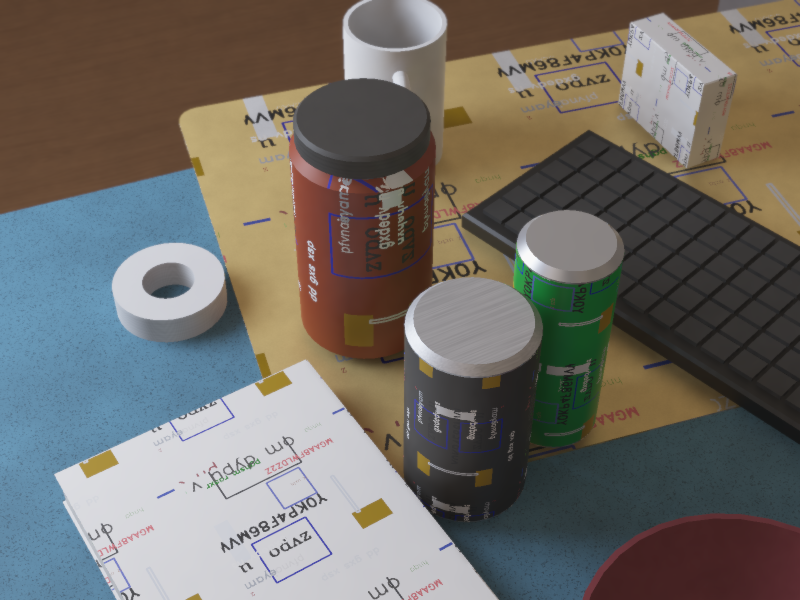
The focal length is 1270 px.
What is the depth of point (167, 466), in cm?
66.3
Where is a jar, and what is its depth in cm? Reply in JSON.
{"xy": [362, 212], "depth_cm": 66.4}
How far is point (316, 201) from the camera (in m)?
0.67
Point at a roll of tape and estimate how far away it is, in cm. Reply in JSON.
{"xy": [175, 311], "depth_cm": 75.4}
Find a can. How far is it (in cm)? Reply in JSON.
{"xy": [469, 396], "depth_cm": 59.4}
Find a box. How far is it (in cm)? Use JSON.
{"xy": [676, 89], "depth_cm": 85.9}
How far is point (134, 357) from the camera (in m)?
0.75
